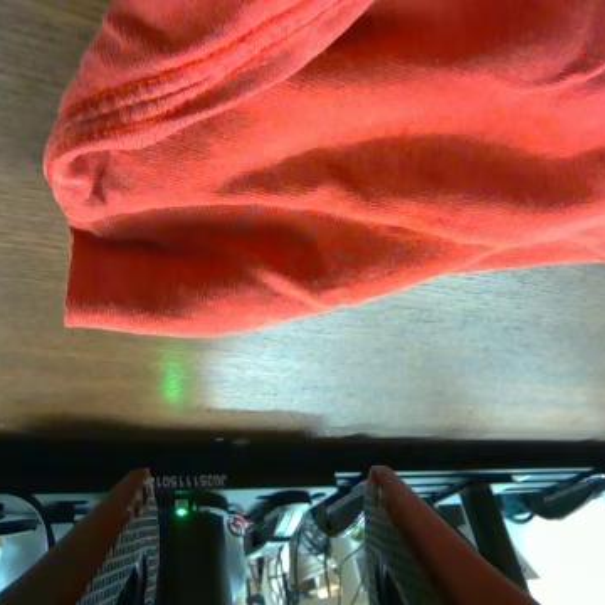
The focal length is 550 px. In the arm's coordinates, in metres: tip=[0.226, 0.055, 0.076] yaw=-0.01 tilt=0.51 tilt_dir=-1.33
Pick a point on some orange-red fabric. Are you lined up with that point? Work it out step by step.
Orange-red fabric: at (318, 152)
Where the gripper would land: (223, 202)
Offset right in the image ≈ 0.024 m
Offset up in the image ≈ 0.011 m
Image right, in the arm's axes = (cos(yaw), sin(yaw)) = (cos(-0.01), sin(-0.01)) = (1.000, -0.010)
Image up, in the arm's axes = (-sin(yaw), cos(yaw)) = (0.010, 1.000)
Move = offset right × image right + offset up × image up = 0.024 × (1.000, -0.010) + 0.011 × (0.010, 1.000) = (0.024, 0.011) m
Target = tip + move = (0.226, 0.055) + (0.024, 0.011) = (0.250, 0.066) m
Length of the move = √(0.024² + 0.011²) = 0.026 m
Lined up (within 0.02 m)? 0.026 ≥ 0.02, so no
